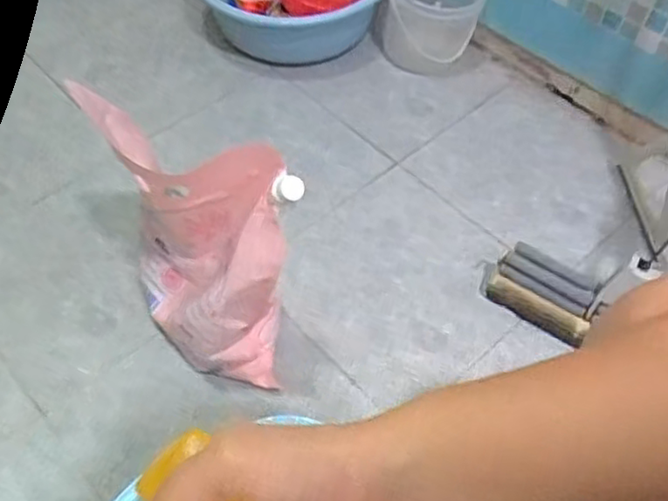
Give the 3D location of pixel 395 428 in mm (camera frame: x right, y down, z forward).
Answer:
(24, 71, 264)

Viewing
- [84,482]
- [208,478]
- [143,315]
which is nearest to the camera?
[208,478]

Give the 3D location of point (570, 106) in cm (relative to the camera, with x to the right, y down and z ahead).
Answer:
(40.3, -24.6, 113.4)

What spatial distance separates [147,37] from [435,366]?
0.844 meters

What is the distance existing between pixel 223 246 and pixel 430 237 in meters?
0.347

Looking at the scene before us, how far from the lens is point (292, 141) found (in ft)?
3.582

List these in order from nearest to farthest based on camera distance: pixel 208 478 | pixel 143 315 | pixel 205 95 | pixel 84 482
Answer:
pixel 208 478 → pixel 84 482 → pixel 143 315 → pixel 205 95

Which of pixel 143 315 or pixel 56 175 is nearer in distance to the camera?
pixel 143 315

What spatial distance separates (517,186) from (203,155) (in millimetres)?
496

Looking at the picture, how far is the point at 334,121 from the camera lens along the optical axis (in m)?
1.109

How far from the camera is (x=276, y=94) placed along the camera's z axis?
1149 millimetres

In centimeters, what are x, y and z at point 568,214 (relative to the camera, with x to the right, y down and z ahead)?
(35.0, -5.4, 99.3)

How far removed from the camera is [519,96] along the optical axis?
1165 millimetres

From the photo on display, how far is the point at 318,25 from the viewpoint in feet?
3.708

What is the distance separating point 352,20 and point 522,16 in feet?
0.937

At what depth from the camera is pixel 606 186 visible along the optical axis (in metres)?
1.008

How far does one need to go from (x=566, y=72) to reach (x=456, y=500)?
3.287 ft

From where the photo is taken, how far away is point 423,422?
26.2 centimetres

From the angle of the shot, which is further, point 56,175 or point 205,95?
point 205,95

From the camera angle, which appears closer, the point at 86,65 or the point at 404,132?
the point at 404,132

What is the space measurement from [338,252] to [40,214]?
443mm

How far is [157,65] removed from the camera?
121.4cm

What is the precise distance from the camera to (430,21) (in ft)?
3.581
